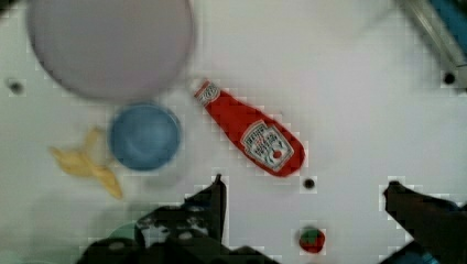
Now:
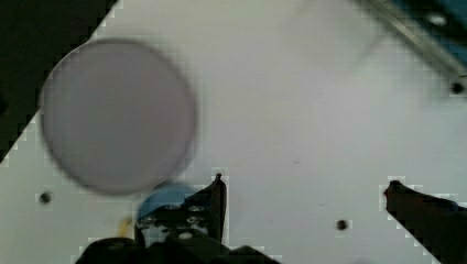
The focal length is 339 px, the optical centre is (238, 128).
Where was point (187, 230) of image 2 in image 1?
on the gripper
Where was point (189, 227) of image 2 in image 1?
on the gripper
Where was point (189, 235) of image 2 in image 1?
on the gripper
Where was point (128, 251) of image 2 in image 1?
on the gripper
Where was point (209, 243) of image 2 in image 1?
on the gripper
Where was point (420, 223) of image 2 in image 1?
on the gripper
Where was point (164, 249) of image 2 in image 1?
on the gripper
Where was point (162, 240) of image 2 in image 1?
on the gripper
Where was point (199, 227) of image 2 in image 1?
on the gripper
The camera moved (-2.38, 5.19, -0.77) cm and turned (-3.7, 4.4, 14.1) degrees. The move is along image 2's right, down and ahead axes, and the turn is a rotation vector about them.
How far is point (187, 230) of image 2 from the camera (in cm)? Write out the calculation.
Same point in image 1: it moves with the camera, so can't triangulate
Estimated depth: about 10.2 cm
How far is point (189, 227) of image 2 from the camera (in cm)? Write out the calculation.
Same point in image 1: it moves with the camera, so can't triangulate
Estimated depth: about 10.6 cm
